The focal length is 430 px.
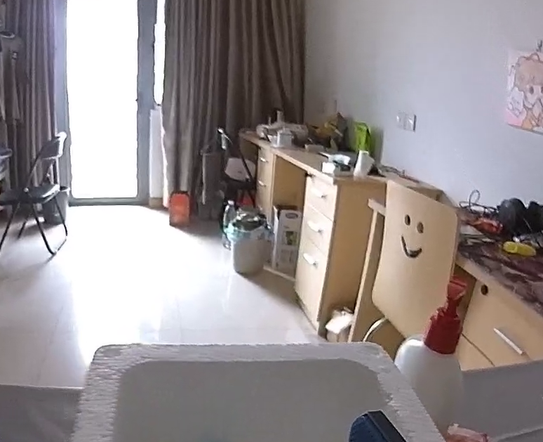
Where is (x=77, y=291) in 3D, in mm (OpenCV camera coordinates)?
(-1025, 361, 2110)

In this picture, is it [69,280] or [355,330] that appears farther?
[69,280]

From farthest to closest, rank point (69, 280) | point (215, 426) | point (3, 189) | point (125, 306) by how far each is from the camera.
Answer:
point (3, 189)
point (69, 280)
point (125, 306)
point (215, 426)

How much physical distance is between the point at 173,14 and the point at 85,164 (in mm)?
1537

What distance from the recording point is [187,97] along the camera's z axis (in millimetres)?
3484

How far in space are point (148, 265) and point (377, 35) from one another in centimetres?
202.3

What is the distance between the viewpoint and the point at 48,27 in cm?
298.4

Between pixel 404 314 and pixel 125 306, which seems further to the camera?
pixel 125 306

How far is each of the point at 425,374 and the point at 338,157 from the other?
1.722 m

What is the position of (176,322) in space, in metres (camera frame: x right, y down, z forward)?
(-0.444, 0.479, 1.963)

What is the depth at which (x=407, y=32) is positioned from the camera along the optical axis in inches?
84.89

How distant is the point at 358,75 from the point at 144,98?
72.48 inches

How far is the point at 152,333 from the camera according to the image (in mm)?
1856

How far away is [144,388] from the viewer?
0.684 feet

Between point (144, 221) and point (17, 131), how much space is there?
1329 millimetres

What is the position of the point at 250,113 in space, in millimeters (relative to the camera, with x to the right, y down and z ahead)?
(-151, -930, 3681)

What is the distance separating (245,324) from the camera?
204.1 cm

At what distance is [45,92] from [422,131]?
2818mm

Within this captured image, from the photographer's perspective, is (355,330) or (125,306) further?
(125,306)

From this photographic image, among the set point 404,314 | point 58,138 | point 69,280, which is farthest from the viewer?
point 58,138

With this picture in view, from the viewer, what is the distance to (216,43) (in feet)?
11.238

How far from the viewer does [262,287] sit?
244.1 cm

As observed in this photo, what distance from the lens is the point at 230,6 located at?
11.100 feet
